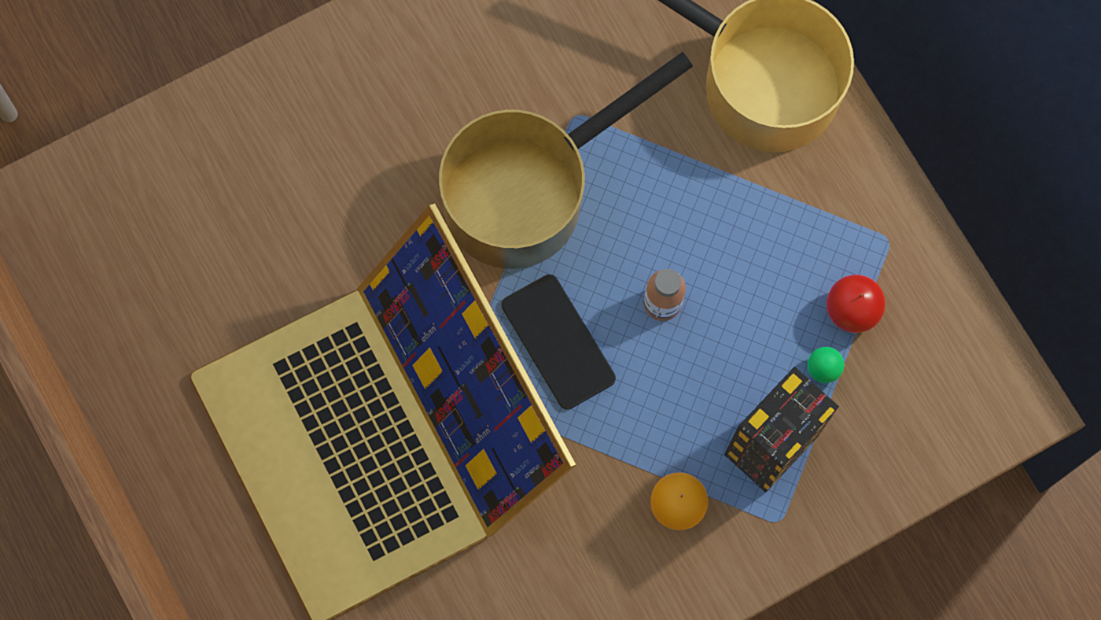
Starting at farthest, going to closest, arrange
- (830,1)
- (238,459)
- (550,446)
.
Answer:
1. (830,1)
2. (238,459)
3. (550,446)

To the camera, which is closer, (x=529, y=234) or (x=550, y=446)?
(x=550, y=446)

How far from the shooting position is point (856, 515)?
100.02 inches

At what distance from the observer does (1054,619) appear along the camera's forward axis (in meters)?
3.45

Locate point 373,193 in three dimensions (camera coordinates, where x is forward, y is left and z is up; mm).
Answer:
(2630, 214, 141)

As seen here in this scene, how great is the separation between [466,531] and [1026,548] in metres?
1.30

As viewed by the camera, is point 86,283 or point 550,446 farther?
point 86,283

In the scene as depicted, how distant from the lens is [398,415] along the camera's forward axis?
2546mm

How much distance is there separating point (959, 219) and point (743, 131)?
71.3cm

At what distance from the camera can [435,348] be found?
8.177 feet

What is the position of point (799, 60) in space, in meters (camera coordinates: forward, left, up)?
(2.682, -0.306, 0.306)

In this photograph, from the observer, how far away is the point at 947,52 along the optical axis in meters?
2.94

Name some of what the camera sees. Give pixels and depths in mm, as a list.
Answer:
- box [780, 429]: 2397 mm

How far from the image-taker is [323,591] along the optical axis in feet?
8.18

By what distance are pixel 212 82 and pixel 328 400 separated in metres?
0.43

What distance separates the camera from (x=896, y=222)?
2635mm

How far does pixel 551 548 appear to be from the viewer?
99.31 inches

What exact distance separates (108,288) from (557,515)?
59.8 cm
